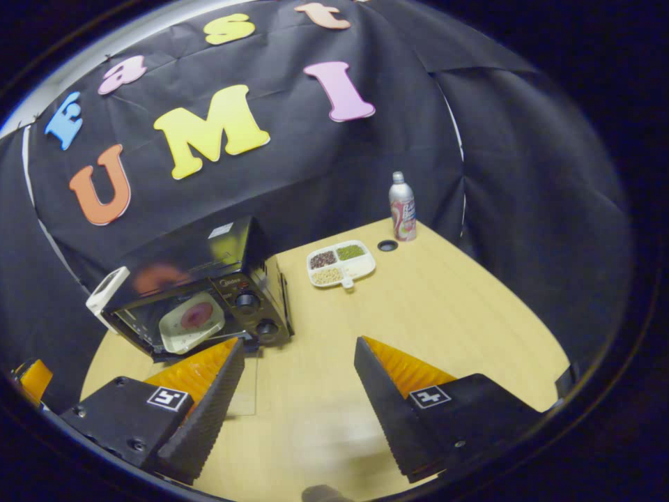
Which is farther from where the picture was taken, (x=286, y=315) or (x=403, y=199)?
(x=403, y=199)

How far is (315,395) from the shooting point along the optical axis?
0.27 metres

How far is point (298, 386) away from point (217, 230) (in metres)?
0.40

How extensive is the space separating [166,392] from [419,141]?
34.67 inches

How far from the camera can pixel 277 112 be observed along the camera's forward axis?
0.53 m

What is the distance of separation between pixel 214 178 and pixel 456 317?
73.2 centimetres

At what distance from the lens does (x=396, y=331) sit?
349mm

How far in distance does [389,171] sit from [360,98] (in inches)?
11.78

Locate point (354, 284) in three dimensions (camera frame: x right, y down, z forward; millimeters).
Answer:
(45, 82, 484)

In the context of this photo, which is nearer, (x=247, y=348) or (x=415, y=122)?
(x=247, y=348)

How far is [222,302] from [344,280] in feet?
0.86

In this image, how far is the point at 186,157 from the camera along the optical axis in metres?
0.52

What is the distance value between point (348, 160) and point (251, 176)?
11.88 inches

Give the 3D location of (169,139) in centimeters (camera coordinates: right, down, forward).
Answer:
(-49.2, -41.3, 46.7)

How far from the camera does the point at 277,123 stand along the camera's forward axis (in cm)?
54.5

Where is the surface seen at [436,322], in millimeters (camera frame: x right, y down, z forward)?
(184, 137, 342)

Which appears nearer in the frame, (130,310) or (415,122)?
(130,310)

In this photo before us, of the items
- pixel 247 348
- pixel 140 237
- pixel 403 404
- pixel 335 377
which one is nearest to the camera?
pixel 403 404

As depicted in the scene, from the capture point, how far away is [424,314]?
1.196 ft

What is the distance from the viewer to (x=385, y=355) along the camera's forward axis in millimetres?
116

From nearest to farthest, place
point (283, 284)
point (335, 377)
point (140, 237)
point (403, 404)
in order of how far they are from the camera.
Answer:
point (403, 404) < point (335, 377) < point (283, 284) < point (140, 237)

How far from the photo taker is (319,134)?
58.8cm

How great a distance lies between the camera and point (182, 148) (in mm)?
497
